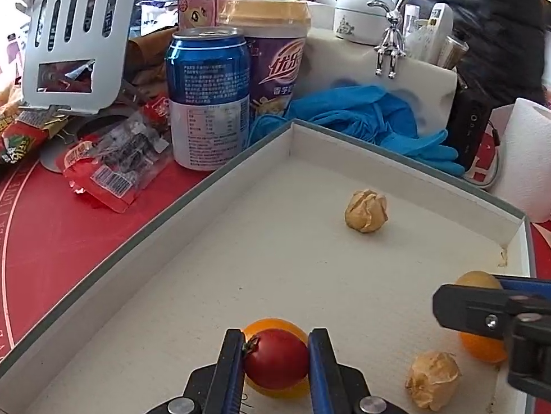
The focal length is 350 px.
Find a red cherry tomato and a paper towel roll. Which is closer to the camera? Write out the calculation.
Red cherry tomato: at (275, 352), depth ≈ 10.8 cm
Paper towel roll: at (540, 144), depth ≈ 21.9 cm
Compare the depths: 10.8 < 21.9
Closer to the camera: red cherry tomato
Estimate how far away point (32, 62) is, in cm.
24.5
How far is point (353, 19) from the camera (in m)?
0.251
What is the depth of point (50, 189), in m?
0.251
